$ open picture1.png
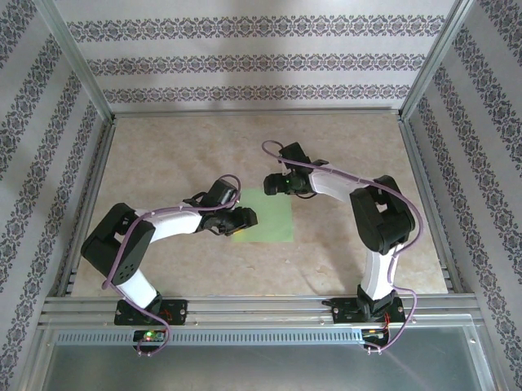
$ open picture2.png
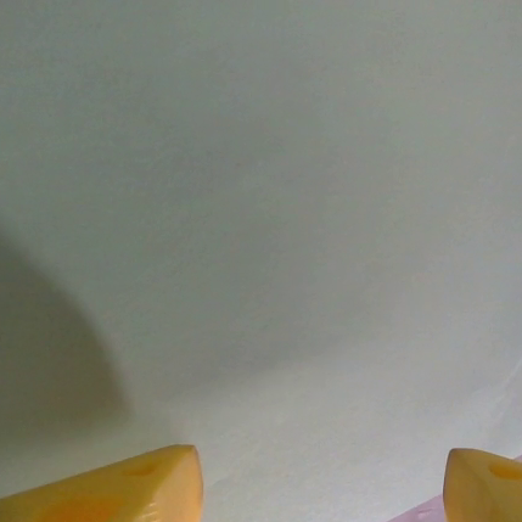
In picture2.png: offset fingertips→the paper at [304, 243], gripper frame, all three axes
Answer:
left 0.4 centimeters, then up 3.7 centimeters, then forward 2.7 centimeters
